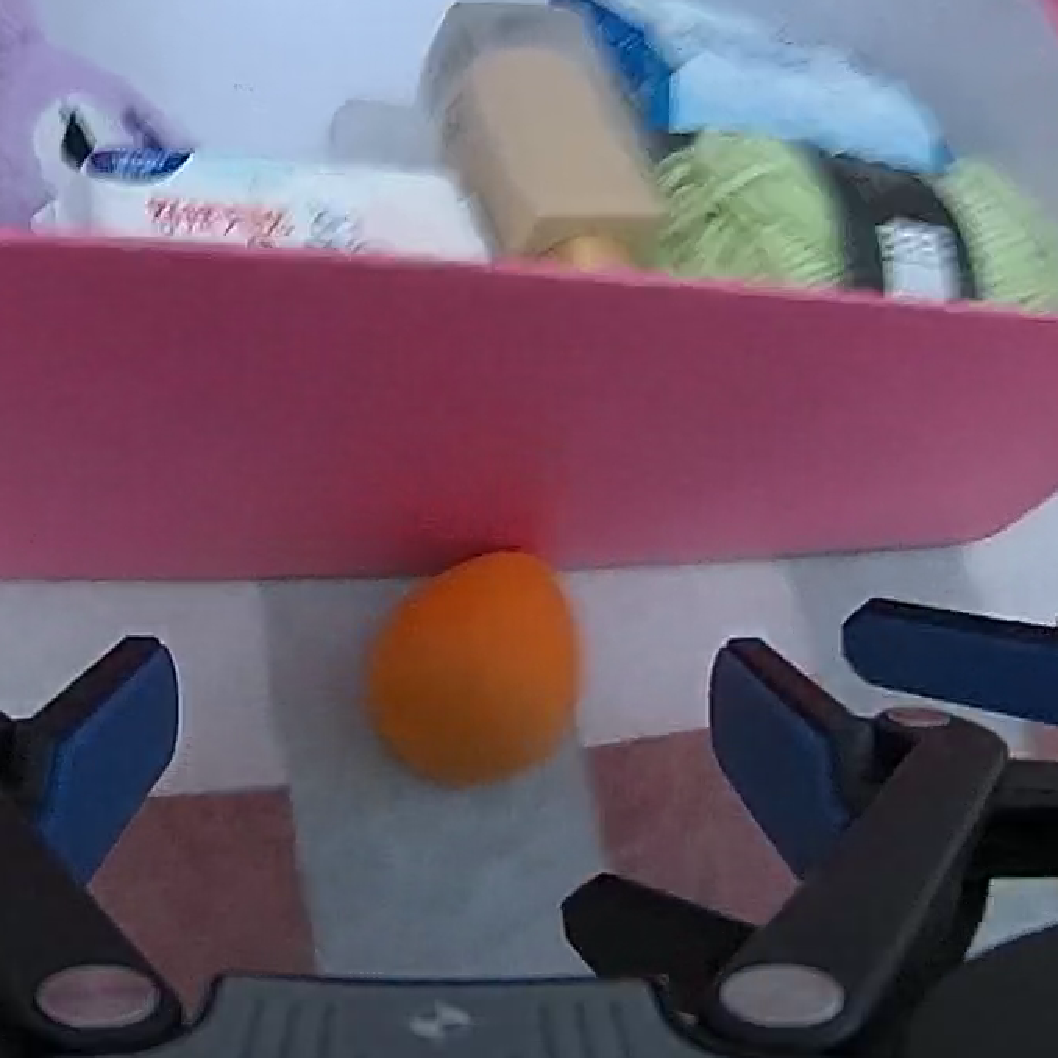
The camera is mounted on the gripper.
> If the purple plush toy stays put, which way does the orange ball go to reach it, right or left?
left
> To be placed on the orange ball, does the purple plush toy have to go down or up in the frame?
down
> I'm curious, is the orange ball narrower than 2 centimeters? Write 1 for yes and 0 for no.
0
